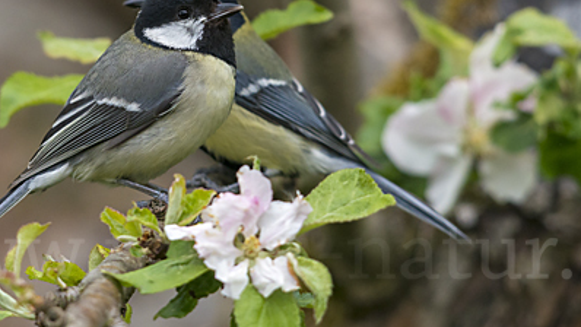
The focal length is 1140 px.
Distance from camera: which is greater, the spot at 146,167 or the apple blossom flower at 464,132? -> the apple blossom flower at 464,132
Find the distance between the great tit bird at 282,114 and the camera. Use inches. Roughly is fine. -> 14 inches
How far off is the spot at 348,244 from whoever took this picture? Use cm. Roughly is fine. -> 43 centimeters
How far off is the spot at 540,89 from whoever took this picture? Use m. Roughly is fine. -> 0.37 meters
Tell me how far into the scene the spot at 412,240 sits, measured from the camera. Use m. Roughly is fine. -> 0.44 meters
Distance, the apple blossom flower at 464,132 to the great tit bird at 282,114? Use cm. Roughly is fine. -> 7 centimeters
